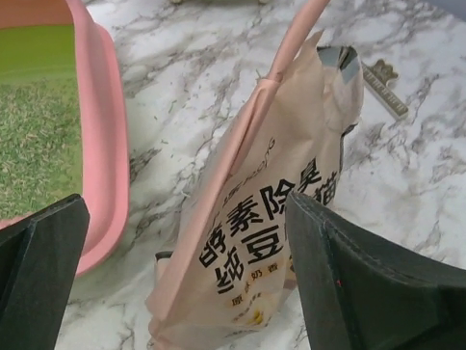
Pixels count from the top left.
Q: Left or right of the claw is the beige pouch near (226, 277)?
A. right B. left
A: A.
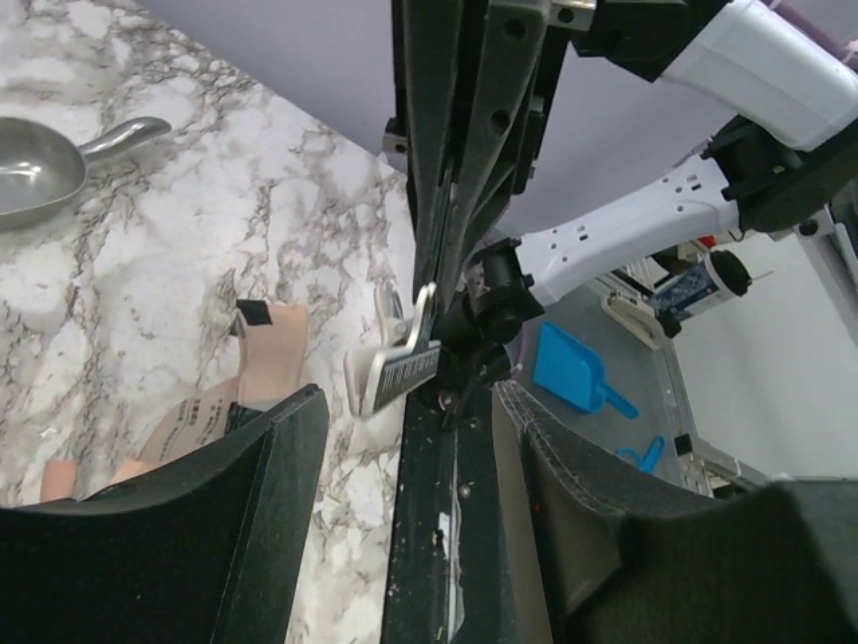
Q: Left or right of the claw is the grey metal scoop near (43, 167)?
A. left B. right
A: A.
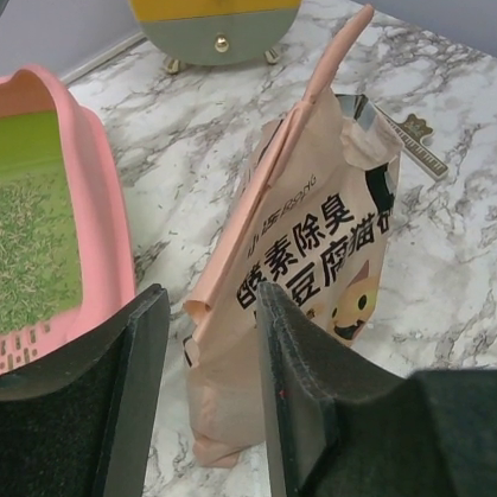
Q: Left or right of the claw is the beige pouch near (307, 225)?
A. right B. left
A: A.
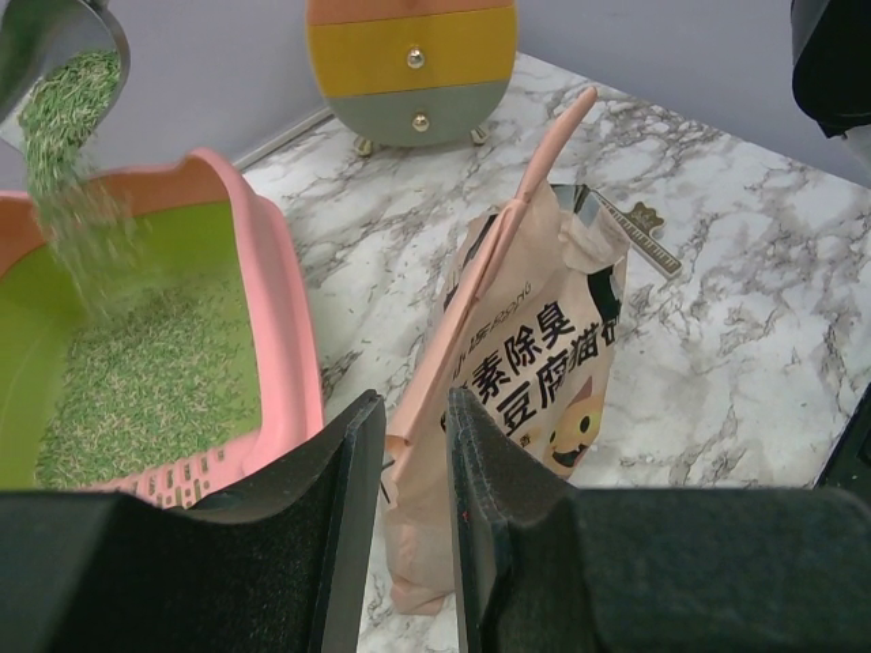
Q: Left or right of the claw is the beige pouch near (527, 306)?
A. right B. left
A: A.
